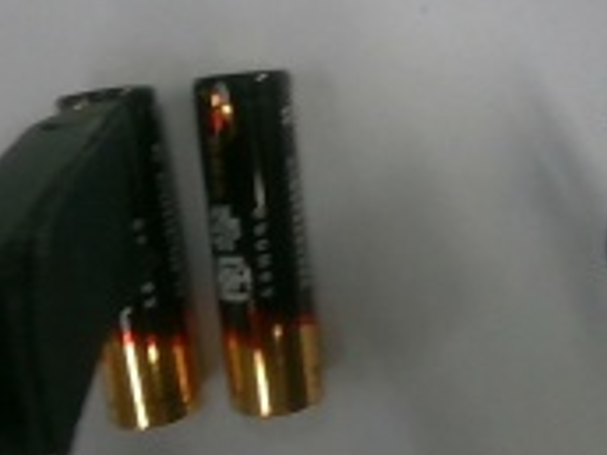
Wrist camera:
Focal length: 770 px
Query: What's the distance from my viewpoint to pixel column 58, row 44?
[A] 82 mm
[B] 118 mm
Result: B
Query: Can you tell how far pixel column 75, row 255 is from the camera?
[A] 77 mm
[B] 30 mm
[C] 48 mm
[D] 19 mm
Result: A
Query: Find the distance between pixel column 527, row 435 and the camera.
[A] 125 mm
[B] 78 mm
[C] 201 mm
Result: A
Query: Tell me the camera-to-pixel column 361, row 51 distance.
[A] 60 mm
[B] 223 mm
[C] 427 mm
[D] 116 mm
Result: D
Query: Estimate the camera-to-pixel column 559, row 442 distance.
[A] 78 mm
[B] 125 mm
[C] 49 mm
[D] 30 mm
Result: B
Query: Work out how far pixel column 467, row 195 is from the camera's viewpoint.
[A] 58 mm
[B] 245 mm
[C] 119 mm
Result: C
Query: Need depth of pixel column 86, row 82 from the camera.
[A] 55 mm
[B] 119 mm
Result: B
